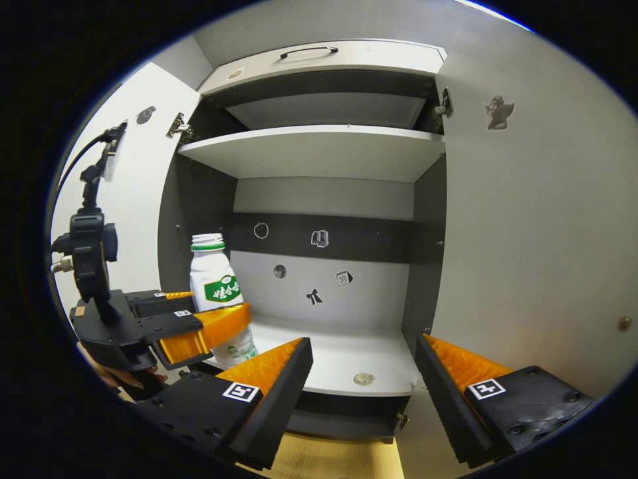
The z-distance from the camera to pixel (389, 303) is 48.1 cm.
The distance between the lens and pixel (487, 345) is 10.7 cm.
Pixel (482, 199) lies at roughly 14.2 cm from the camera.
